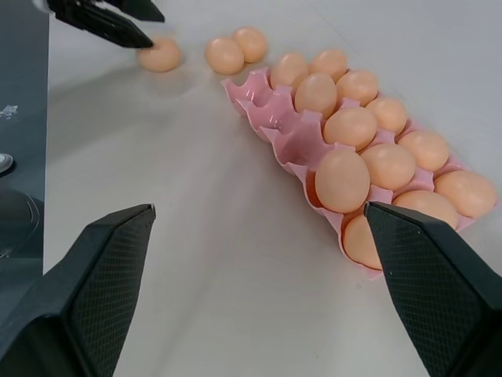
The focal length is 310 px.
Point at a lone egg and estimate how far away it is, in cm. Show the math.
Location: (159, 55)
Edges: (142, 67), (177, 45)
Size in the image = sqrt((177 - 142)^2 + (67 - 45)^2) = 41 px
True size: about 4.9 cm
Depth = focal length * true size / size in the image = 310 * 4.9 / 41 = 37.0 cm
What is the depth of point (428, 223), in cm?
7.5
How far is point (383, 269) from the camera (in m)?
0.09
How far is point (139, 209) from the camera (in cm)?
9.4
